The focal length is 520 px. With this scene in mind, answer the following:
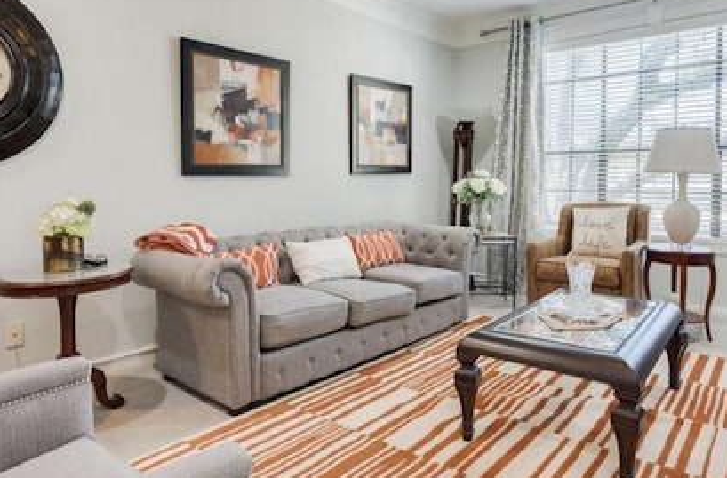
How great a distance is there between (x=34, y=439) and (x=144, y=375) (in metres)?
1.55

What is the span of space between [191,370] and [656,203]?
3.53m

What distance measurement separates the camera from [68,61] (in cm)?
259

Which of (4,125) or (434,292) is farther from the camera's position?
(434,292)

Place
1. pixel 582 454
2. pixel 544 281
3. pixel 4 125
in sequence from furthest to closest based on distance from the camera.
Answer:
pixel 544 281
pixel 4 125
pixel 582 454

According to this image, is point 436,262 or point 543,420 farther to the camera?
point 436,262

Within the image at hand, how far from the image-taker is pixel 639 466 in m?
1.89

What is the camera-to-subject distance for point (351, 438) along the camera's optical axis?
2158mm

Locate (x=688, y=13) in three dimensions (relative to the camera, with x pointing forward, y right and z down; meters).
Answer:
(3.63, 2.42, -1.68)

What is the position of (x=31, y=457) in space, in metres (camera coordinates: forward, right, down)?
(1.34, -0.79, 0.52)

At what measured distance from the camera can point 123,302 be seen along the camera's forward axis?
9.69 ft

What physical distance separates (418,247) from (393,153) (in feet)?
3.39

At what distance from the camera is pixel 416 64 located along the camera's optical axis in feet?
15.0

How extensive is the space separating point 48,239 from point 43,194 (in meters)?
0.41

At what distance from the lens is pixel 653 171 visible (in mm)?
3340

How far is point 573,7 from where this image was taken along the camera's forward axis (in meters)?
4.14

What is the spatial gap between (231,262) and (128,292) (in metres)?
1.02

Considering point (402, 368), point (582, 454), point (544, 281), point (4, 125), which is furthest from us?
point (544, 281)

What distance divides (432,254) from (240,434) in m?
1.92

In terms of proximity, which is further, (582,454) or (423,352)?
(423,352)

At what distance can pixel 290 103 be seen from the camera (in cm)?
357

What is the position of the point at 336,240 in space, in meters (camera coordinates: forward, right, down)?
(3.40, -0.16, 0.00)

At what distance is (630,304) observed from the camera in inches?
97.5
